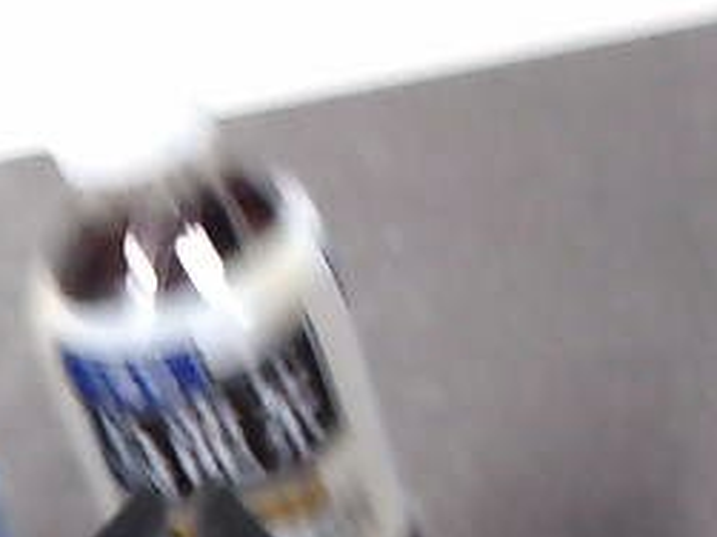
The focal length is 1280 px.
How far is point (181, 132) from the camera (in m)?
0.231
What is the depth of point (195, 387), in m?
0.233
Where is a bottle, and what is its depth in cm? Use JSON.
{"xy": [192, 324], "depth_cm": 22.9}
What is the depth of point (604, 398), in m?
0.439
